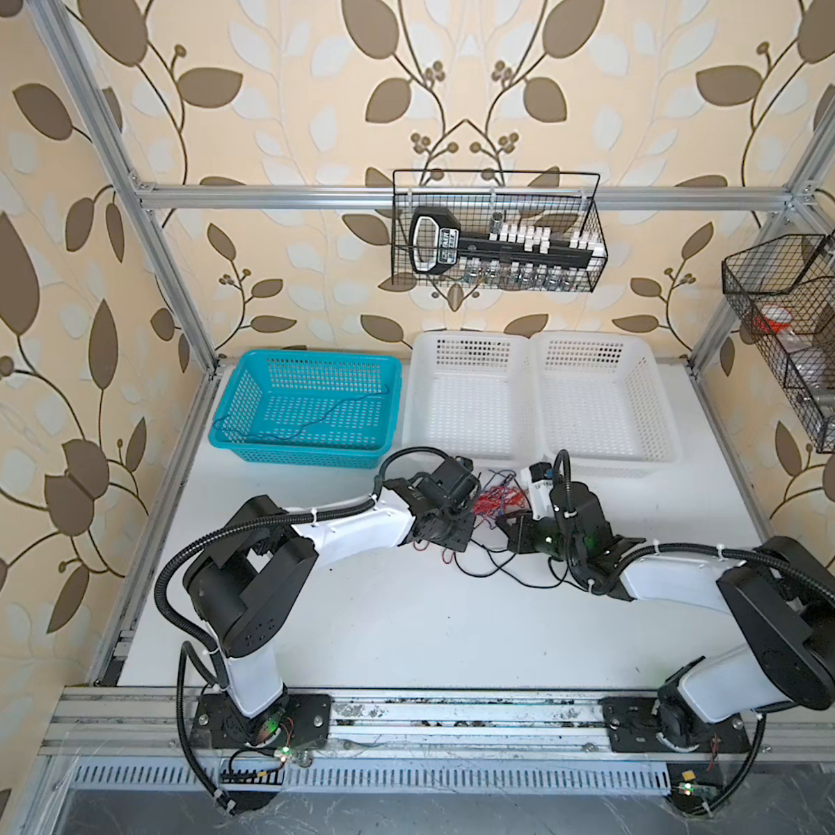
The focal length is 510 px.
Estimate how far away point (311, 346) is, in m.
1.23
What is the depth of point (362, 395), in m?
1.15
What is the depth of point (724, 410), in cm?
117.5
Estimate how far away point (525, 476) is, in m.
0.84
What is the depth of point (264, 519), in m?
0.49
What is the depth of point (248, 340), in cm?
121.8
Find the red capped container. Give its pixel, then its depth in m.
(770, 319), 0.816 m
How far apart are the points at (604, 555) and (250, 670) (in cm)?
47.0
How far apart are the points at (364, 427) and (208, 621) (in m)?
0.66
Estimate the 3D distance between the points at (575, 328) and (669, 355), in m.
0.26
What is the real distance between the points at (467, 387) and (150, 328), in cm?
67.7
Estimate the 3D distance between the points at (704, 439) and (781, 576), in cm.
63.2
